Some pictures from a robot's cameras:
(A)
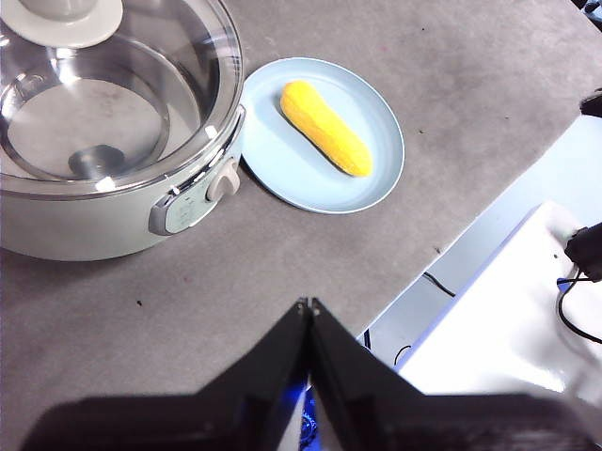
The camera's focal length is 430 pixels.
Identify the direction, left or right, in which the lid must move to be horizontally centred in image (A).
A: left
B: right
B: right
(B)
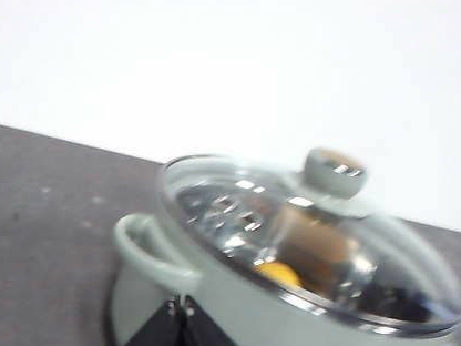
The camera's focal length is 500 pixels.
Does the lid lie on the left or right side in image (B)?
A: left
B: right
B: right
